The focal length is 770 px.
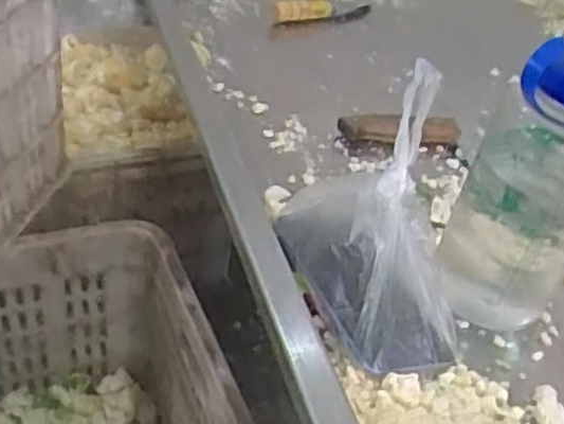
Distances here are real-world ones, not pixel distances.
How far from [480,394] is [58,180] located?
0.524 meters

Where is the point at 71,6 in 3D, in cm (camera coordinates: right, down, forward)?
(-34.2, -33.3, 123.1)

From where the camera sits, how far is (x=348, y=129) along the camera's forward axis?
729 mm

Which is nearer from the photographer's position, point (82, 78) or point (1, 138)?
point (1, 138)

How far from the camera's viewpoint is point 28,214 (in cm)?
80.7

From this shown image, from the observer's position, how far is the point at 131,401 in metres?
0.913

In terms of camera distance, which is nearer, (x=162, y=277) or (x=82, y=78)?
(x=162, y=277)

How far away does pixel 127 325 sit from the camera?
88.6cm

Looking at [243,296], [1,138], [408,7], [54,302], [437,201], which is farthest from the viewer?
[243,296]

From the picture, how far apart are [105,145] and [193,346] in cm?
32.2

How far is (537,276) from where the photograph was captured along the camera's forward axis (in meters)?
0.521

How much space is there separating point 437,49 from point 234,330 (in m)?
0.467

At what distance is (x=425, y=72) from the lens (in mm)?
526

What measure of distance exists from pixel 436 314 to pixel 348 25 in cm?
51.8

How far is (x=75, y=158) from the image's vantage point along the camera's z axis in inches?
36.21

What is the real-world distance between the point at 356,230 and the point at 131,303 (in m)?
0.433

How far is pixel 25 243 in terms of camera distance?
0.778m

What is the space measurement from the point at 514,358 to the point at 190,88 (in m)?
0.429

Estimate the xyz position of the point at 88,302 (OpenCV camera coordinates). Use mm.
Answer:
(-216, 101, 846)

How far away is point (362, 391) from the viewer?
0.493 meters

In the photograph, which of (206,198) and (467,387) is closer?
(467,387)

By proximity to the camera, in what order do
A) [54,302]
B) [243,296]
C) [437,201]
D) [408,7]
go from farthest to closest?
1. [243,296]
2. [408,7]
3. [54,302]
4. [437,201]

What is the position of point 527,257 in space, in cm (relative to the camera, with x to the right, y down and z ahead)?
(15.9, 2.9, 50.5)
